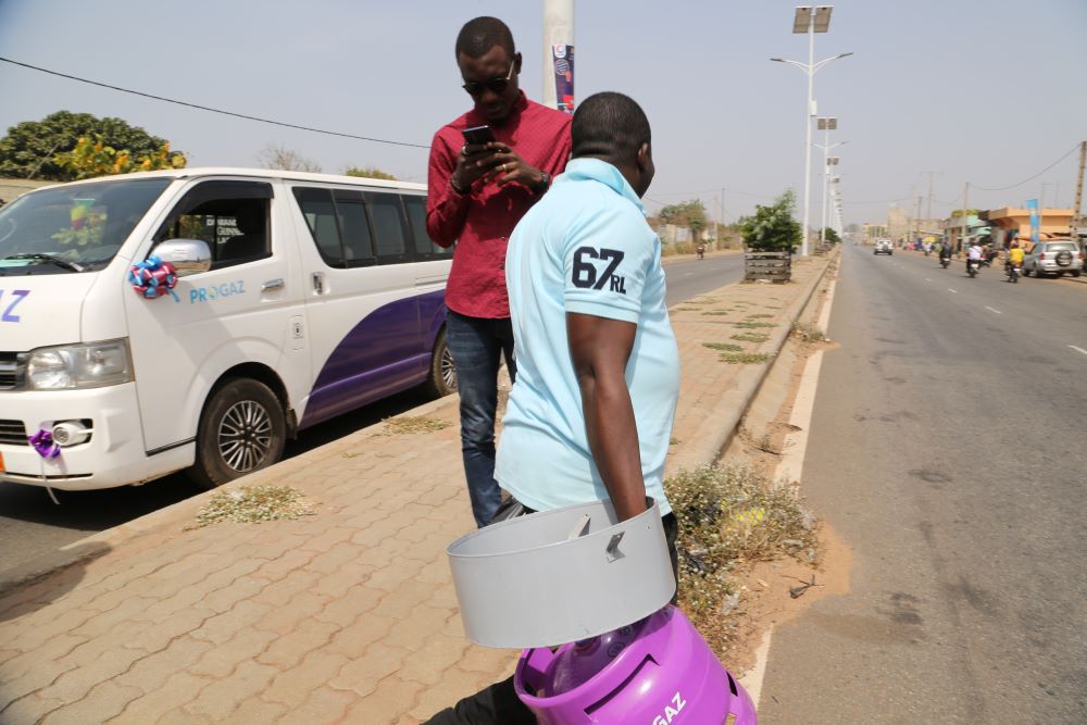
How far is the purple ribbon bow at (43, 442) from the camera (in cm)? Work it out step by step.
Edges: (36, 431), (57, 458)
True span ≈ 16.8 cm
Apparent span = √((57 - 36)² + (458 - 431)²) = 34 px
Focal length ≈ 740 px
Distance from the camera = focal length · true span / apparent span = 740 · 16.8 / 34 = 365.6 cm
